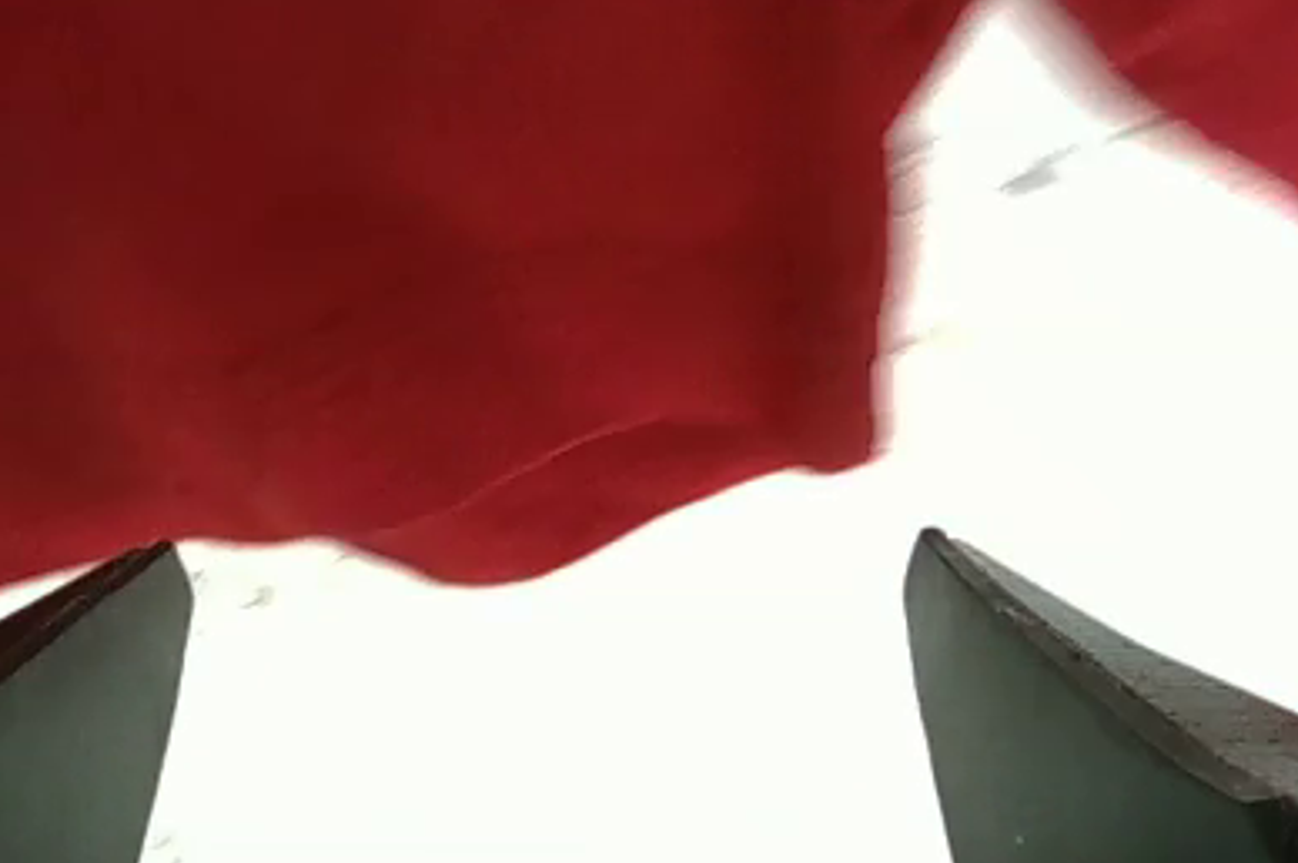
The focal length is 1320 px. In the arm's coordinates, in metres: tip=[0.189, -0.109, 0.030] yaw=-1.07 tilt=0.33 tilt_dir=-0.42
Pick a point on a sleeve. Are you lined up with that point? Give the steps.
Sleeve: pixel (232, 108)
Going straight down, the gripper lands at: (503, 486)
Error right in the picture ≈ -0.024 m
Error up in the picture ≈ 0.053 m
Picture right, in the arm's axes = (cos(yaw), sin(yaw)) = (cos(-1.07), sin(-1.07)) = (0.480, -0.877)
Picture up, in the arm's axes = (-sin(yaw), cos(yaw)) = (0.877, 0.480)
Move = error right * picture right + error up * picture up = -0.024 * (0.480, -0.877) + 0.053 * (0.877, 0.480) = (0.035, 0.046) m
Target = tip + move = (0.189, -0.109) + (0.035, 0.046) = (0.224, -0.063) m
Distance to move = sqrt(0.035^2 + 0.046^2) = 0.058 m
Lined up (within 0.02 m)? 0.058 >= 0.02, so no
